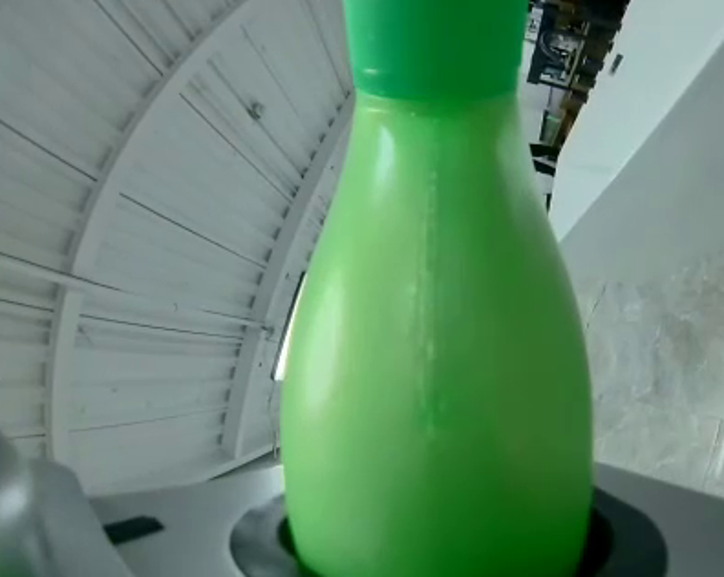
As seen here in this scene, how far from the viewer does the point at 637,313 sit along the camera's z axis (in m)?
0.948

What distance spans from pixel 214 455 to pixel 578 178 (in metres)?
3.882

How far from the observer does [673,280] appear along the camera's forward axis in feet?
2.332

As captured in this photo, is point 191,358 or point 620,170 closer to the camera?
point 620,170

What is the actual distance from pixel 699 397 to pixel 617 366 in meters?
0.630

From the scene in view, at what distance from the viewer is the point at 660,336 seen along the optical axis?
0.723 metres

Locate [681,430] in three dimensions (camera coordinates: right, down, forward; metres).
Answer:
(1.068, 0.494, 0.462)

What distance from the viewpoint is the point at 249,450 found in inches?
121.24

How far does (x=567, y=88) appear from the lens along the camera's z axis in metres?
2.343

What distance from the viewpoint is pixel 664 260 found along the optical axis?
0.687 meters

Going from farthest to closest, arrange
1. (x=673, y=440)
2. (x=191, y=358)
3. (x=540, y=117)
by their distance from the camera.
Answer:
(x=540, y=117) → (x=191, y=358) → (x=673, y=440)

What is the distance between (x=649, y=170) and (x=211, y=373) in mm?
3168

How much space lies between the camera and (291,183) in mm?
2961

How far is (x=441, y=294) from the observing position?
5.1 cm

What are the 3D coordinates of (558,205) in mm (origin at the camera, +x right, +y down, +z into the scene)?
(1046, -493, 1240)

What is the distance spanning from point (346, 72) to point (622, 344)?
155.60 inches

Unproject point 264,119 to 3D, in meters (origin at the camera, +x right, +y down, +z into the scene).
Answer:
(-0.926, -1.476, 2.341)

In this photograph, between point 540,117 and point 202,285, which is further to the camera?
point 540,117

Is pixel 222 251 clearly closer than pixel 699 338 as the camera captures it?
No

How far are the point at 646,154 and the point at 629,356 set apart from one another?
3.533ft

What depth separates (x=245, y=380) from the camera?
2696mm

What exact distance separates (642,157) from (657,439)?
104.7cm

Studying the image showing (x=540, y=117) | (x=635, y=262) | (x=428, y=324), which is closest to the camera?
(x=428, y=324)
